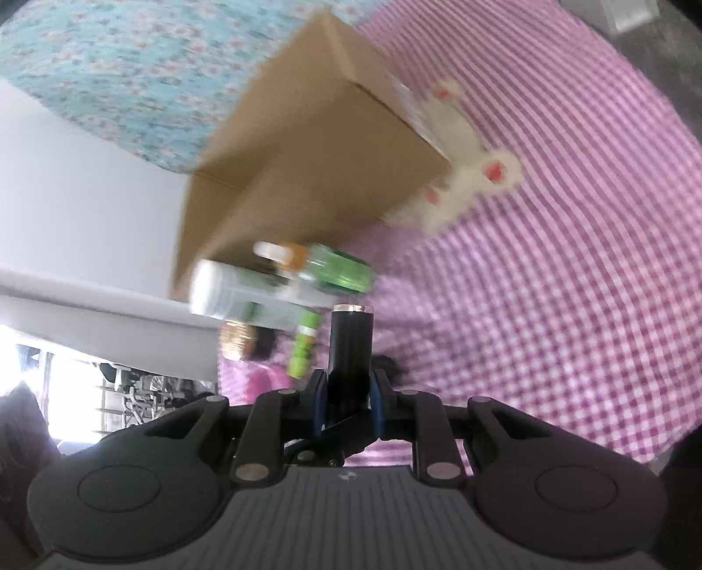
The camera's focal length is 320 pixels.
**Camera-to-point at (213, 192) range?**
The z-distance from the camera to the point at (213, 192) is 42.0 centimetres.

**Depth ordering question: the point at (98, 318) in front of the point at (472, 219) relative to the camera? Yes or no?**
no

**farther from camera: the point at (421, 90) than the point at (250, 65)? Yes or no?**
no

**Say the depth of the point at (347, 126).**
The point at (347, 126) has a depth from the camera of 18.9 centimetres.

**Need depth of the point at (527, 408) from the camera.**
Looking through the camera, the point at (527, 408) is about 16.5 centimetres away.

